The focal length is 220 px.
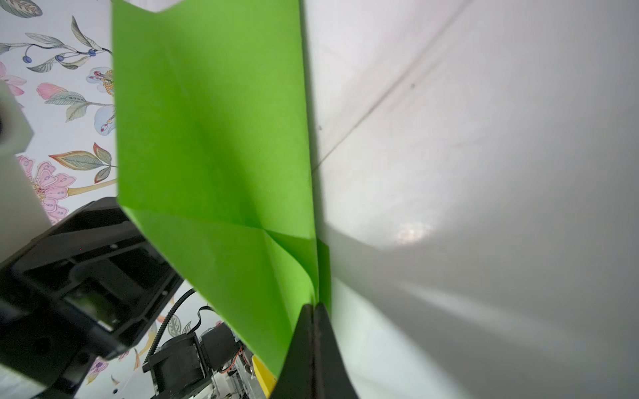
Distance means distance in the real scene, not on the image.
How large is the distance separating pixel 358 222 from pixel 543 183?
0.052 meters

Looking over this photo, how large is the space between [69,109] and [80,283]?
2.035 feet

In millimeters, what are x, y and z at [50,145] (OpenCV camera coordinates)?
(-574, -89, 486)

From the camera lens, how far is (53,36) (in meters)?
0.471

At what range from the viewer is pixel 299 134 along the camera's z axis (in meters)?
0.087

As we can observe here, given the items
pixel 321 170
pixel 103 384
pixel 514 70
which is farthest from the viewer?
pixel 103 384

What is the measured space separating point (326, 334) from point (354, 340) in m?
0.050

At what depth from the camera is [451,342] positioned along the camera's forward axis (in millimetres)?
68

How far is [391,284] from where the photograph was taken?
0.264 ft

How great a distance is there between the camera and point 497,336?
5.6 centimetres

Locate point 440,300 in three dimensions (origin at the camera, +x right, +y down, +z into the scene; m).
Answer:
(0.038, 0.031, 0.067)

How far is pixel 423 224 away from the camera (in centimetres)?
6.3

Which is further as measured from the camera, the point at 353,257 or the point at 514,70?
the point at 353,257

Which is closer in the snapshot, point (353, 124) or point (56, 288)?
point (353, 124)

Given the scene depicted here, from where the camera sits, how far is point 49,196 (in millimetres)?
495

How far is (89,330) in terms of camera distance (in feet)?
0.360

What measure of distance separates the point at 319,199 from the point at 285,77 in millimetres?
49

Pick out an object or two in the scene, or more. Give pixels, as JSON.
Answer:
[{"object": "green paper", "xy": [214, 138]}]
